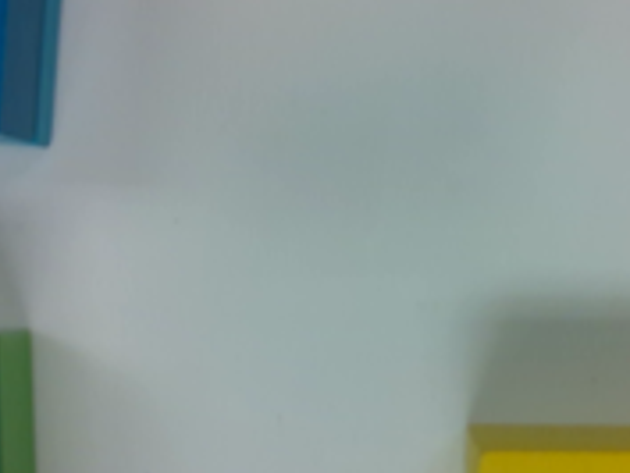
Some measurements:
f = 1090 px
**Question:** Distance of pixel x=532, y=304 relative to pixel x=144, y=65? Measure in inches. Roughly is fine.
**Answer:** 4

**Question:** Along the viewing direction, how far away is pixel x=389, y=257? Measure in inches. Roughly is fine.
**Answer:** 9

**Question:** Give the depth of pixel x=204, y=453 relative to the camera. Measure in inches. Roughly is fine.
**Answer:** 9

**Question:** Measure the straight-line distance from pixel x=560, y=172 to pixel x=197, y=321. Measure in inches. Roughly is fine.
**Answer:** 3

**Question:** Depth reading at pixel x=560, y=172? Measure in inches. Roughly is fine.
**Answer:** 9

